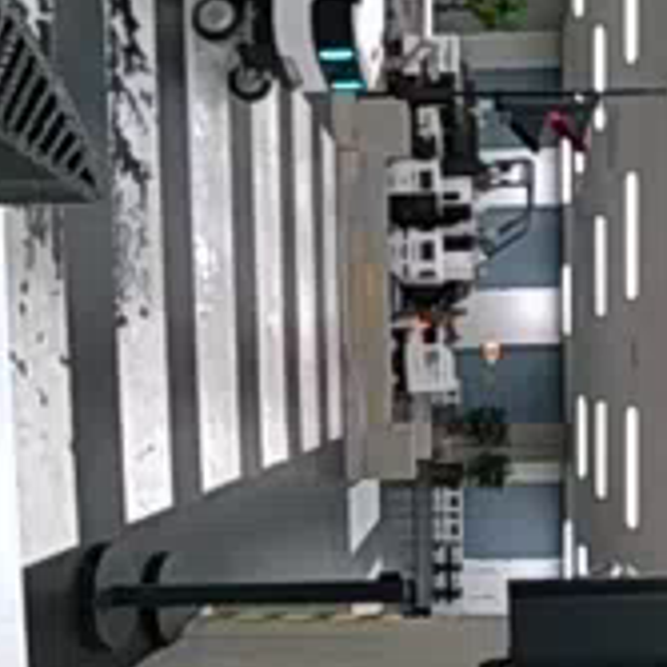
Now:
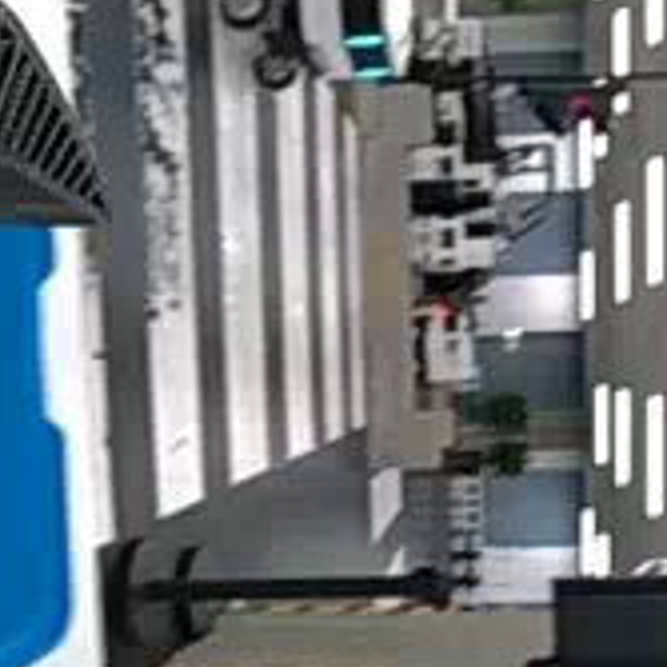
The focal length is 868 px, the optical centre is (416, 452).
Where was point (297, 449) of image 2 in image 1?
[271, 458]
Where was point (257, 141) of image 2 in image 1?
[231, 152]
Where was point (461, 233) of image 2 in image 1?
[440, 246]
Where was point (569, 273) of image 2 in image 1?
[549, 287]
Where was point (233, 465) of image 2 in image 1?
[204, 472]
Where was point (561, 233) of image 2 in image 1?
[541, 248]
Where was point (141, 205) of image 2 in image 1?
[111, 213]
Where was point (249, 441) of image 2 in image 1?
[221, 449]
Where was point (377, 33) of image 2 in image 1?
[348, 48]
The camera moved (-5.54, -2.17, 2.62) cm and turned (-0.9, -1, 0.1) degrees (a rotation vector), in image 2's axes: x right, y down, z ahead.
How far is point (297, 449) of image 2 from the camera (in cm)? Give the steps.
In image 1: (271, 458)
Lens distortion: small
Without the rotation = (271, 458) rotated by (0.9, 1, -0.1) degrees = (287, 445)
Parallax in x = 287 − 297 = -10 px
Pixels from centre = 287 − 416 = -129 px
Depth = (focal length × move right − pixels from centre × move ahead) / parallax = (868 × (-5.54) − (-129) × 2.62) / (-10) = (-4808.72 − (-337.98)) / (-10) = -4470.74 / (-10) = 447.1 cm
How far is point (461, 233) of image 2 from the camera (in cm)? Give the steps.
In image 1: (440, 246)
Lens distortion: small
Without the rotation = (440, 246) rotated by (0.9, 1, -0.1) degrees = (455, 231)
Parallax in x = 455 − 461 = -6 px, too small to triangulate
Depth ≈ 953.6 cm
